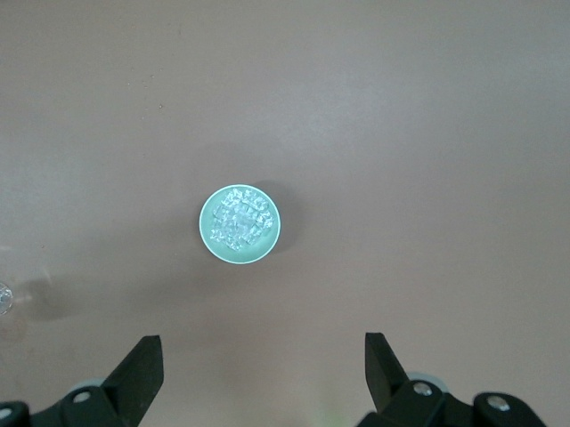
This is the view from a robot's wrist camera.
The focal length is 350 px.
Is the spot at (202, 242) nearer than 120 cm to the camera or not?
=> yes
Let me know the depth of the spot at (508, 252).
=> around 64.8 cm
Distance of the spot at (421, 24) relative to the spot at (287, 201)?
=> around 38.0 cm
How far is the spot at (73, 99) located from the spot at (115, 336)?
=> around 44.0 cm
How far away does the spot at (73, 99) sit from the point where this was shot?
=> around 58.7 cm
